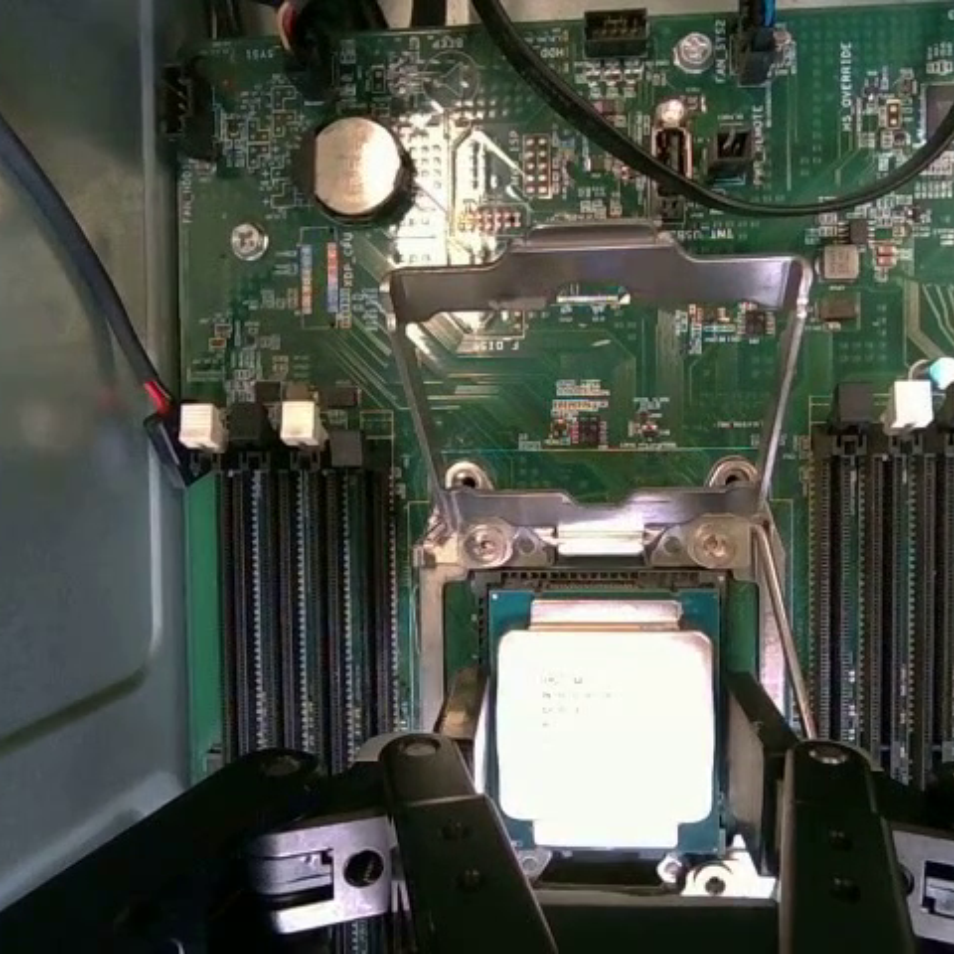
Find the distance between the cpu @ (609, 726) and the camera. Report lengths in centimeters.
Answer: 14.7 cm or so.
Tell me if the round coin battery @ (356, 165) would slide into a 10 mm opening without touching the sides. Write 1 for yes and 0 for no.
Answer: 0
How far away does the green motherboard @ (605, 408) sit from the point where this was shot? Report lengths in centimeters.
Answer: Looks like 16.4 cm.
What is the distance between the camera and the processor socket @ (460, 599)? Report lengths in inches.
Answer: 6.5 in from the camera.
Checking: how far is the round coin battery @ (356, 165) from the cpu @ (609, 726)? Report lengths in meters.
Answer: That's roughly 0.123 m.
